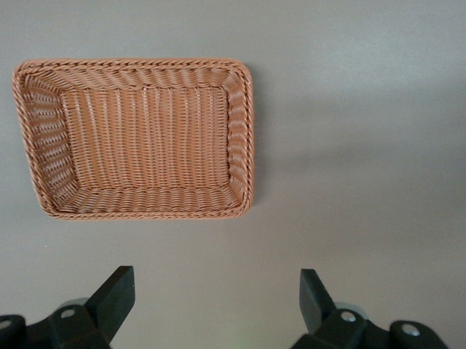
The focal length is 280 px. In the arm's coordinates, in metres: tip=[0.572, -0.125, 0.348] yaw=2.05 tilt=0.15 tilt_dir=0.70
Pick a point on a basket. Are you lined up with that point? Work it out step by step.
Basket: at (132, 138)
Spot straight below the gripper: (222, 167)
Gap right in the picture ~ -0.153 m
Gap up in the picture ~ 0.055 m
Picture right, in the arm's axes = (cos(yaw), sin(yaw)) = (cos(2.05), sin(2.05)) = (-0.461, 0.887)
Picture up, in the arm's axes = (-sin(yaw), cos(yaw)) = (-0.887, -0.461)
Move = gap right * picture right + gap up * picture up = -0.153 * (-0.461, 0.887) + 0.055 * (-0.887, -0.461) = (0.022, -0.161) m
Target = tip + move = (0.572, -0.125) + (0.022, -0.161) = (0.594, -0.286) m
Distance to move = sqrt(0.022**2 + (-0.161)**2) = 0.162 m
Lined up (within 0.02 m)? 0.162 >= 0.02, so no
